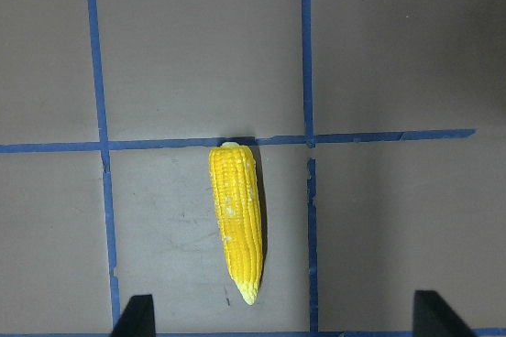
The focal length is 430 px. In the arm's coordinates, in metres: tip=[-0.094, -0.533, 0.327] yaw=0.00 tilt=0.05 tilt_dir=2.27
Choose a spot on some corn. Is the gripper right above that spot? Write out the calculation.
Corn: pixel (233, 177)
Where the gripper would land: (270, 179)
Gap right in the image ~ -0.039 m
Gap up in the image ~ 0.010 m
Image right, in the arm's axes = (cos(yaw), sin(yaw)) = (cos(0.00), sin(0.00)) = (1.000, 0.000)
Image up, in the arm's axes = (-sin(yaw), cos(yaw)) = (0.000, 1.000)
Move = gap right * image right + gap up * image up = -0.039 * (1.000, 0.000) + 0.010 * (0.000, 1.000) = (-0.039, 0.010) m
New position = tip + move = (-0.094, -0.533) + (-0.039, 0.010) = (-0.133, -0.523) m
Length of the move = sqrt((-0.039)**2 + 0.010**2) = 0.040 m
Lined up (within 0.02 m)? 0.040 >= 0.02, so no
